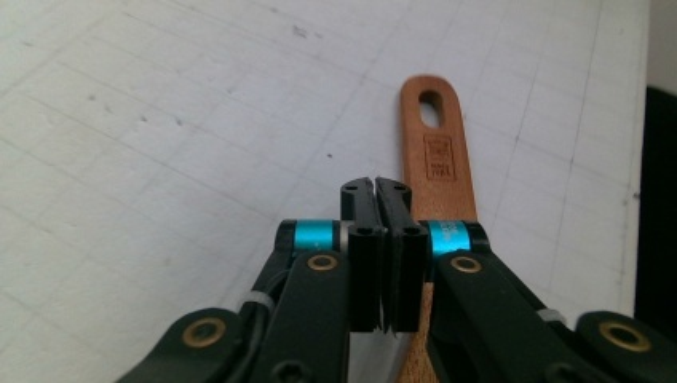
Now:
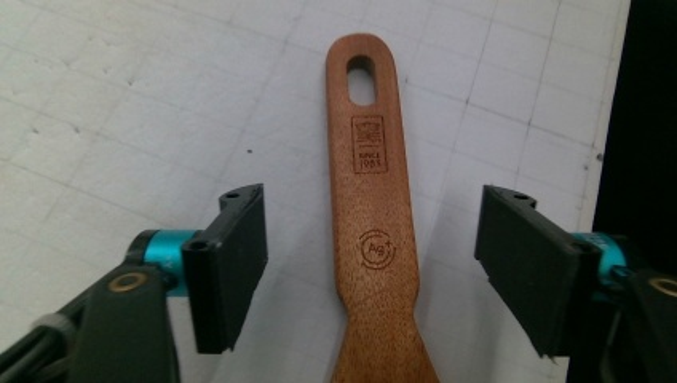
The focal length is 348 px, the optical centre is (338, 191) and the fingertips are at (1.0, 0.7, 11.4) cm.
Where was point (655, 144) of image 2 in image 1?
out of view
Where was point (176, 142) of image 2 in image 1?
[265, 141]
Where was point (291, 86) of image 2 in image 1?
[367, 110]
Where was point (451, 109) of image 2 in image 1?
[503, 143]
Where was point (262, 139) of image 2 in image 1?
[341, 147]
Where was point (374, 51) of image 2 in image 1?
[441, 89]
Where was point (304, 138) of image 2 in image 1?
[377, 150]
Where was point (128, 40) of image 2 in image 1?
[231, 60]
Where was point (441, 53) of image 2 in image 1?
[493, 99]
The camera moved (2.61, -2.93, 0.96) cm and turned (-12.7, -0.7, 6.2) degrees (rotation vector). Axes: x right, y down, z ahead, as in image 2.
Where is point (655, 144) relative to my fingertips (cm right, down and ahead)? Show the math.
In image 1: out of view, so can't triangulate
Depth: about 12.3 cm
Right of the camera = (x - centre x) * depth / focal length = (655 - 338) * 12.3 / 348 = 11.2 cm
Down from the camera = (y - centre y) * depth / focal length = (144 - 191) * 12.3 / 348 = -1.7 cm
Offset = (right, down, depth) - fingertips = (11.2, -1.7, 12.3) - (1.0, 0.7, 11.4) = (10.2, -2.4, 0.9) cm
Between the fingers? no
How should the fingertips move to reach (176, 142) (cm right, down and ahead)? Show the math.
In image 1: (265, 141)
Lens distortion: small
Corrected for the turn = (265, 141) rotated by (12.7, 0.7, -6.2) degrees = (256, 67)
Parallax in x = 256 - 176 = 80 px
Pixels from centre = 256 - 338 = -82 px
Depth = (focal length * move right - pixels from centre * move ahead) / parallax = (348 * 2.61 - (-82) * 0.96) / 80 = (908.28 - (-78.72)) / 80 = 987 / 80 = 12.3 cm
Right of the camera = (x - centre x) * depth / focal length = (176 - 338) * 12.3 / 348 = -5.7 cm
Down from the camera = (y - centre y) * depth / focal length = (142 - 191) * 12.3 / 348 = -1.7 cm
Offset = (right, down, depth) - fingertips = (-5.7, -1.7, 12.3) - (1.0, 0.7, 11.4) = (-6.7, -2.4, 0.9) cm
Between the fingers? no
